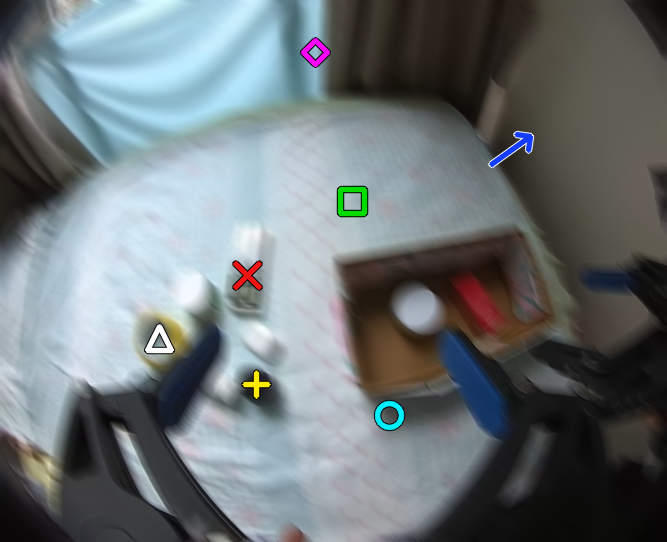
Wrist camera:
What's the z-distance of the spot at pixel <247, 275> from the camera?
41.9 cm.
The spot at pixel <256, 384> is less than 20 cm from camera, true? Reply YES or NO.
NO.
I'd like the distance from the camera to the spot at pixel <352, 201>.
48.9 cm.
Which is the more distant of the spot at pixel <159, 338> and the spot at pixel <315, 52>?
The spot at pixel <315, 52>.
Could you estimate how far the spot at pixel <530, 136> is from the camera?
53.9 cm.
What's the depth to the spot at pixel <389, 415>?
32.7 cm.
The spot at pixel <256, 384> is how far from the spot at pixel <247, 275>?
18.2 cm.
